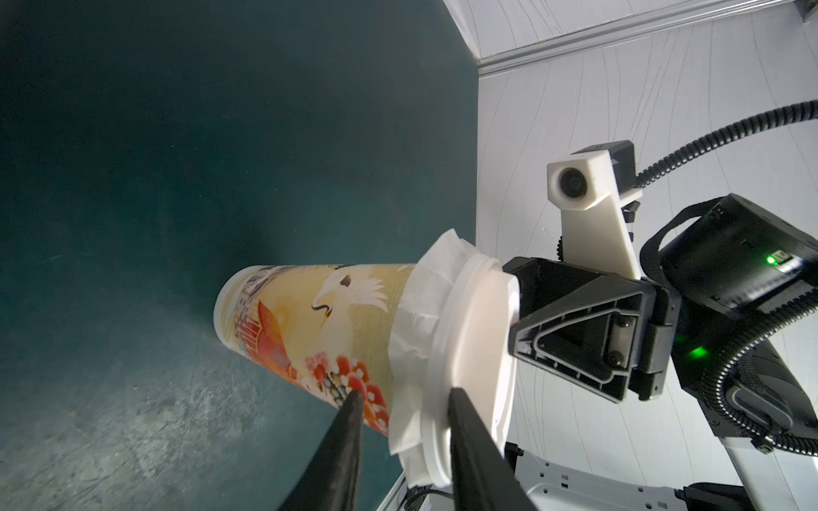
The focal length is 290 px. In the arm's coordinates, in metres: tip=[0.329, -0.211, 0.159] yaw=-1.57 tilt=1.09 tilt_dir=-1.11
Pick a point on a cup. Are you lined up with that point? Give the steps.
Cup: at (308, 320)
Spot straight below the gripper: (406, 411)
Offset right in the picture ~ 0.012 m (measured in the arm's xy plane; from this camera angle, the point appears left of the landing spot)
Offset up in the picture ~ 0.017 m
Picture right, in the arm's axes = (cos(yaw), sin(yaw)) = (cos(-1.57), sin(-1.57)) = (0.001, -1.000)
Picture up, in the arm's axes = (-sin(yaw), cos(yaw)) = (1.000, 0.001)
Move = offset right * picture right + offset up * picture up = 0.012 * (0.001, -1.000) + 0.017 * (1.000, 0.001) = (0.017, -0.012) m
Target = tip + move = (0.329, -0.211) + (0.017, -0.012) = (0.346, -0.223) m
Distance to move = sqrt(0.017**2 + (-0.012)**2) = 0.021 m
Lined up (within 0.02 m)? 0.021 >= 0.02, so no
